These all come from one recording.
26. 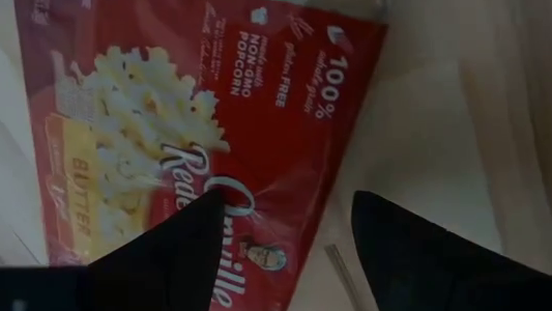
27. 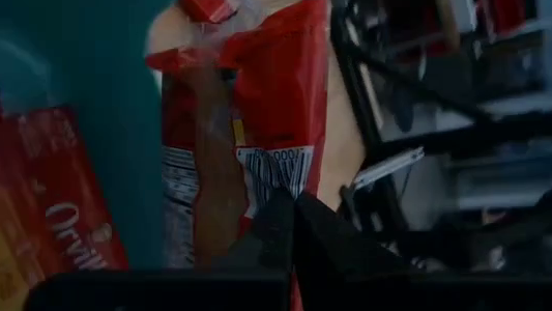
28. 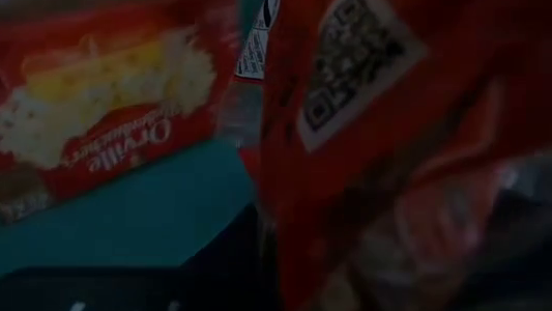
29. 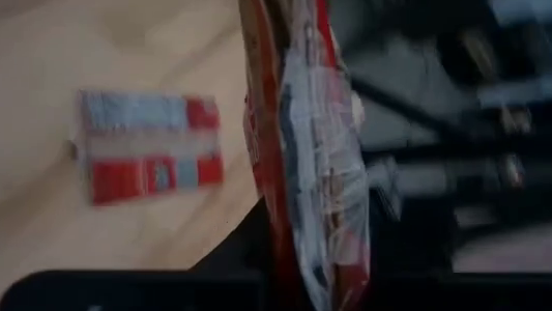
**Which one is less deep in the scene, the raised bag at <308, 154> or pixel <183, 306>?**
pixel <183, 306>

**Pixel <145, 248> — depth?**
about 330 millimeters

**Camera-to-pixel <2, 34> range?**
about 246 millimeters

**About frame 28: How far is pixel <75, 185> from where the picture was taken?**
about 186 millimeters

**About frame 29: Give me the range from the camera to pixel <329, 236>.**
about 67 millimeters

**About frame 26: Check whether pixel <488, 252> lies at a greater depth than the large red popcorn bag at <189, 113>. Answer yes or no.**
no

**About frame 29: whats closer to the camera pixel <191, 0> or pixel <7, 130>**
pixel <7, 130>

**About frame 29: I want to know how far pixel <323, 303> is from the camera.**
about 65 millimeters

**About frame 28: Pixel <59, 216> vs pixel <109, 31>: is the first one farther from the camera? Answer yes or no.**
yes

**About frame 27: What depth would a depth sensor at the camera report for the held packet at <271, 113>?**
about 107 millimeters

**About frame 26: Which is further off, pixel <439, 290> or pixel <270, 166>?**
pixel <270, 166>

